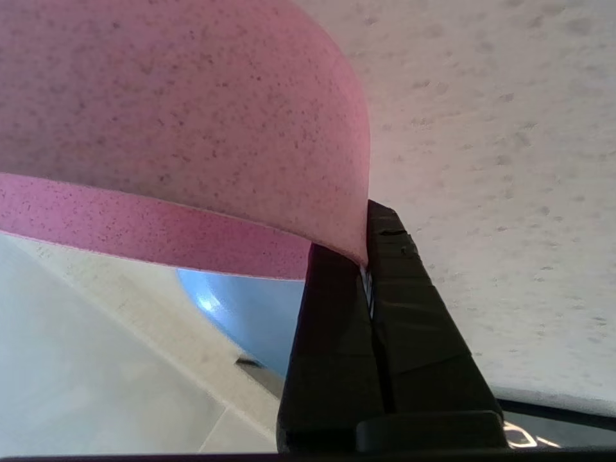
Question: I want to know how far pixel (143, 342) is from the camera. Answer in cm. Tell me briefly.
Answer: 55.1 cm or so.

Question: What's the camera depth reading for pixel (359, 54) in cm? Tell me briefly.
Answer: The depth is 13.5 cm.

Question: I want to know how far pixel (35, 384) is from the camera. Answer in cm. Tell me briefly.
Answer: About 50.4 cm from the camera.

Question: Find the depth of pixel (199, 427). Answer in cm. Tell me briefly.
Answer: Roughly 57.8 cm from the viewpoint.

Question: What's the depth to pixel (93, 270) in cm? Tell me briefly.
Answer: Its depth is about 51.9 cm.

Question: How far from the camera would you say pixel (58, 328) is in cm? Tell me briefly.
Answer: I'd say 51.5 cm.

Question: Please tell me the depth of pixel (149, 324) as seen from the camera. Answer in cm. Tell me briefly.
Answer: Pixel (149, 324) sits about 54.9 cm away.

